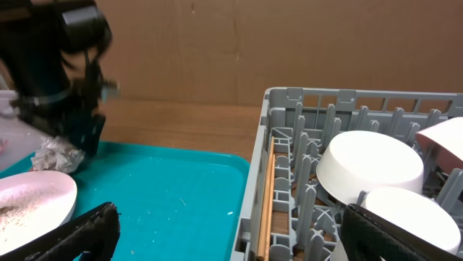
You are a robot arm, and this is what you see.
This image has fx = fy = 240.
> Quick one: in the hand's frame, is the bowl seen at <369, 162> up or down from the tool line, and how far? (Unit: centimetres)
It's 6.8 cm down in the gripper's frame.
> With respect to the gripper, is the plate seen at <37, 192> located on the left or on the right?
Left, I think.
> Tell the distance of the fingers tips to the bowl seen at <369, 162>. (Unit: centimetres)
I'd put it at 22.3 cm.
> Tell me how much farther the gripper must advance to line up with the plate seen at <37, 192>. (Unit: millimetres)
199 mm ahead.
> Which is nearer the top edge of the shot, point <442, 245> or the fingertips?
The fingertips are closer to the top edge than point <442, 245>.
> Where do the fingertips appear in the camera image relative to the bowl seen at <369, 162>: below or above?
In the camera image, the fingertips are below the bowl seen at <369, 162>.
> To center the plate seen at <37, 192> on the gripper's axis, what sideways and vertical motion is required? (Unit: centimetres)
Shift 28.3 cm left and 15.5 cm down.
